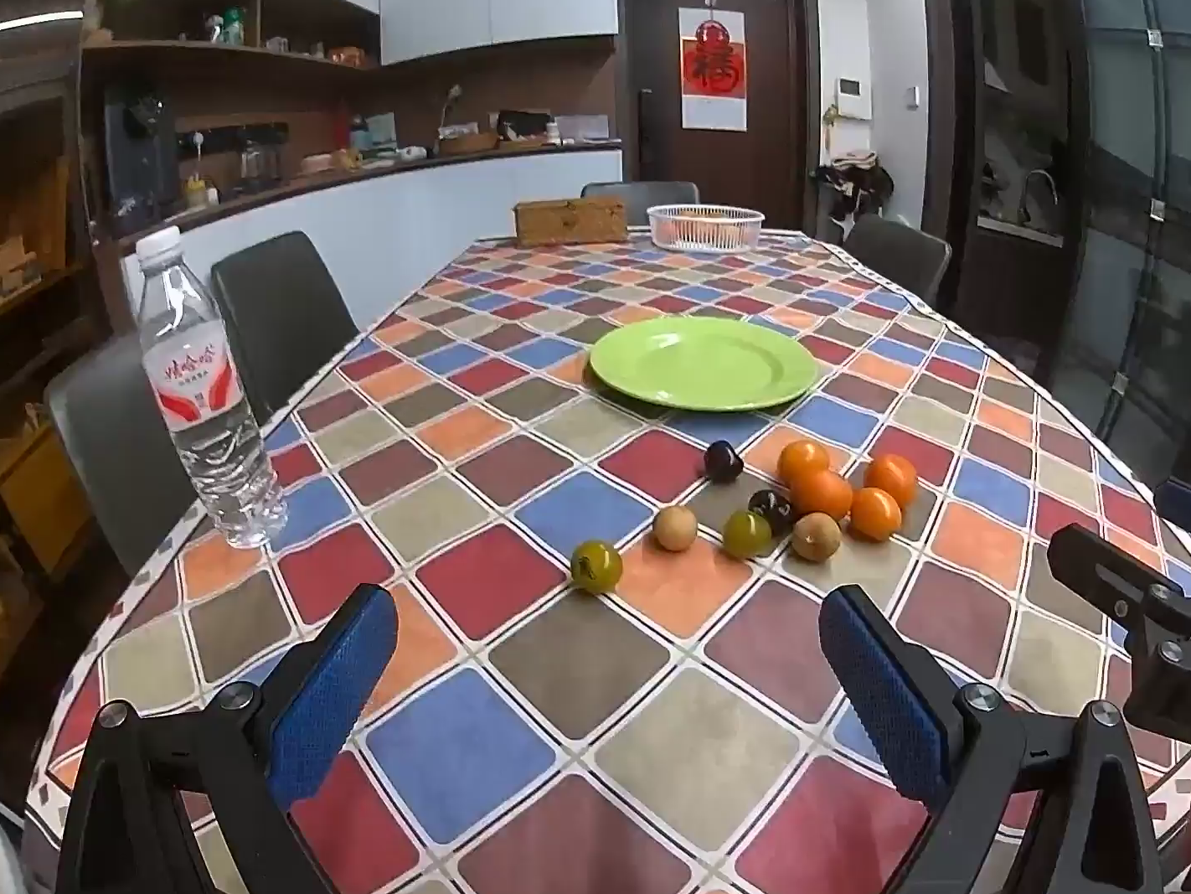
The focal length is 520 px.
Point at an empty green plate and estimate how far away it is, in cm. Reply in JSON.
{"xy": [702, 361], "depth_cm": 51.8}
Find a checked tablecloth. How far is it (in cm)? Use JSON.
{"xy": [529, 745], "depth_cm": 19.6}
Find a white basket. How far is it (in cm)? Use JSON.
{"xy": [704, 225], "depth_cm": 97.9}
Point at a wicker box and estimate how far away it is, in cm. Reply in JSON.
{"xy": [570, 220], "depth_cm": 108.6}
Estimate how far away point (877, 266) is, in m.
0.900
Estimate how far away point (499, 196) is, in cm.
199.5
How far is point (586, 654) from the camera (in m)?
0.238
